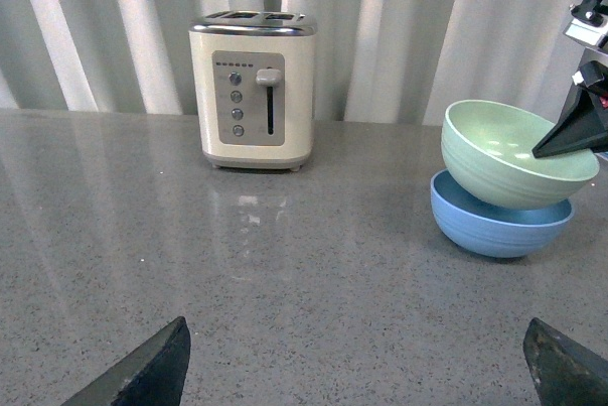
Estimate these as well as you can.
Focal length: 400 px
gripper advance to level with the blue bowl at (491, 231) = 23.1 centimeters.
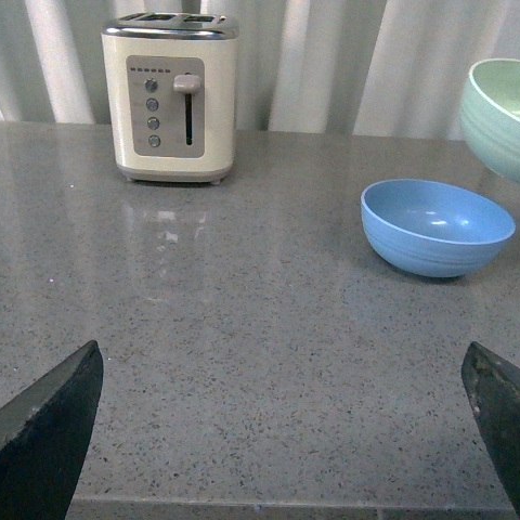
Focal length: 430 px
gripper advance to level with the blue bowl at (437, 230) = 32.2 centimeters.
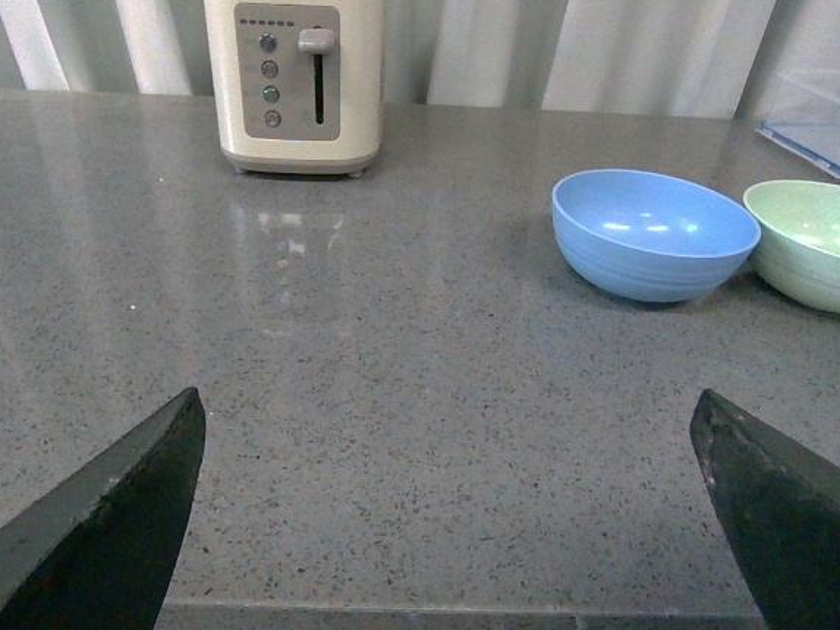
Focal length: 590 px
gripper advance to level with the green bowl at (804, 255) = 25.1 centimeters.
